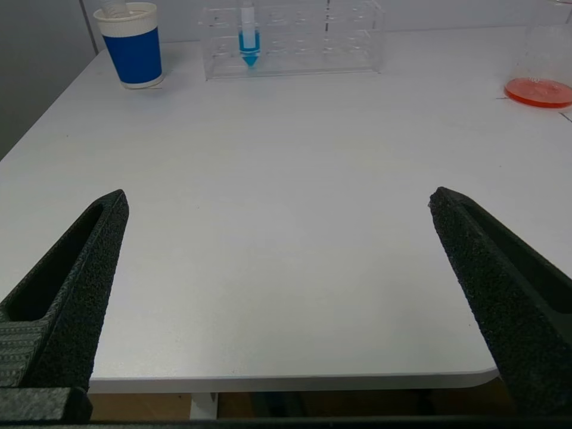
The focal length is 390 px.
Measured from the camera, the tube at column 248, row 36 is 19.8 inches away.
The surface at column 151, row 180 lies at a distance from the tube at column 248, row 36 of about 10.4 inches.
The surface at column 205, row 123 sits 16.9 inches from the camera.
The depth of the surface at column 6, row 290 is 10.0 inches.
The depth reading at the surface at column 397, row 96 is 18.8 inches.
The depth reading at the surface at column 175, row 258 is 11.0 inches.
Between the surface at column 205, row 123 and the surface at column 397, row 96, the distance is 9.2 inches.
